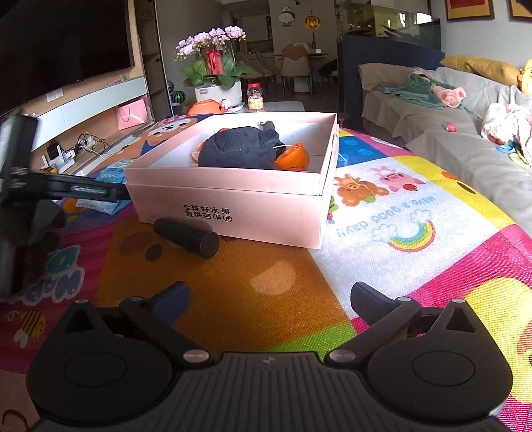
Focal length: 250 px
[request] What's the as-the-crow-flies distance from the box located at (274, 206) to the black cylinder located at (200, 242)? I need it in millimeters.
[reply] approx. 65 mm
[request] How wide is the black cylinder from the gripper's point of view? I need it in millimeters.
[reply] approx. 19 mm
